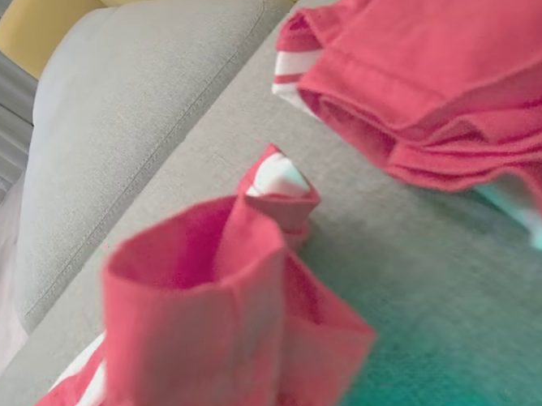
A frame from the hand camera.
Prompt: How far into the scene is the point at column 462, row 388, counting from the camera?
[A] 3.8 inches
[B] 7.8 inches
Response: A

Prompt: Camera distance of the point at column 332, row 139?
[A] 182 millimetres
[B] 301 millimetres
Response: A

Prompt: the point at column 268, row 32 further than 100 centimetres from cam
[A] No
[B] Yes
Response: A

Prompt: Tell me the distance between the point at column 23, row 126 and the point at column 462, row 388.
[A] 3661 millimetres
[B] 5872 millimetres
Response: A

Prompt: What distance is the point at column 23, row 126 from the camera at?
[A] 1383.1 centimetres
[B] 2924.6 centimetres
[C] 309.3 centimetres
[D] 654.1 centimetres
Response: C

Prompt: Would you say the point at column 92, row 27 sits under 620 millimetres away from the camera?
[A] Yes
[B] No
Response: B

